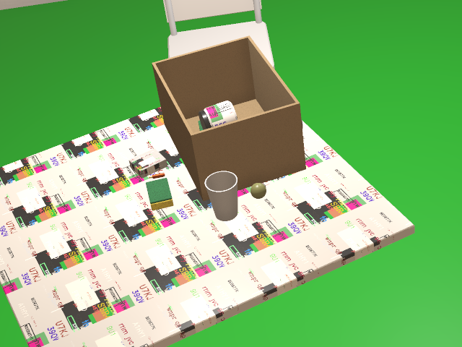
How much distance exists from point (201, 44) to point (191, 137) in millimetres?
1749

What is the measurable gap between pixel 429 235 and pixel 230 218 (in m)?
1.42

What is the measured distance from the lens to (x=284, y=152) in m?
2.56

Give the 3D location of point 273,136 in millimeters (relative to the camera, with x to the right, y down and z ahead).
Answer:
(114, -97, 2521)

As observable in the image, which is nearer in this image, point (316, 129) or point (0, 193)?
point (0, 193)

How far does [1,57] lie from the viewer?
5198 mm

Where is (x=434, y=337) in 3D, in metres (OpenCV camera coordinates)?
(0.699, 0.563, 3.274)

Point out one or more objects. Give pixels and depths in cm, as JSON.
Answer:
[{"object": "jar", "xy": [217, 115], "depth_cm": 268.4}, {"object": "box", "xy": [148, 163], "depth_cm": 268.9}]

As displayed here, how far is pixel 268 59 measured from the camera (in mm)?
3954

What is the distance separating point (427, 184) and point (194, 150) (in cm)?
171.1

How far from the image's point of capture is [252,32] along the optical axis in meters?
4.15

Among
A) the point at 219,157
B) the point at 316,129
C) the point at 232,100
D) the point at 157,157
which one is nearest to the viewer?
the point at 219,157

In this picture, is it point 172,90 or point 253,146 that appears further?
point 172,90

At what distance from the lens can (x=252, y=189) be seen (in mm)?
2526

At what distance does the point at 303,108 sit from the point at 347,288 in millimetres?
1193

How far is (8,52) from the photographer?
17.167 ft

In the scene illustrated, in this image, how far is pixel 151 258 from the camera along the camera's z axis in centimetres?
241.4

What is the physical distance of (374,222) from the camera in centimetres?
241.6
